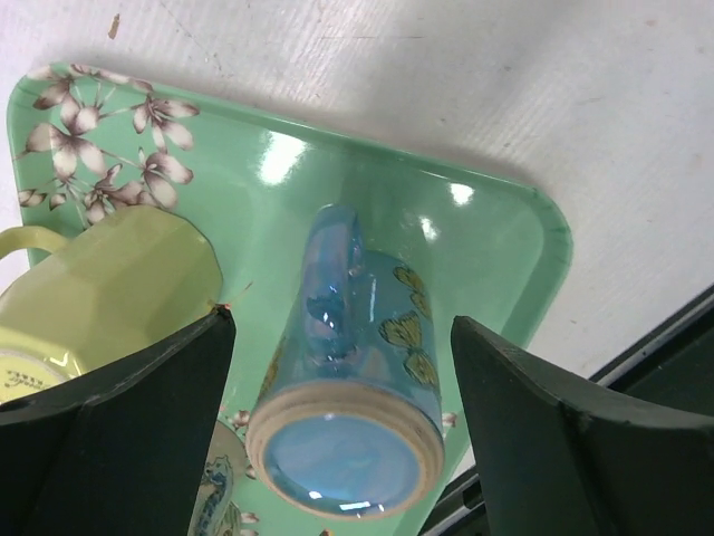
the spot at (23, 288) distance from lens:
18.6cm
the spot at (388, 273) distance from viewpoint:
23.6cm
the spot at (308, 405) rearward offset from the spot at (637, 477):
11.0cm
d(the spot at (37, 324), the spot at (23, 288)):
2.5cm
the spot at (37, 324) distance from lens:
17.3cm
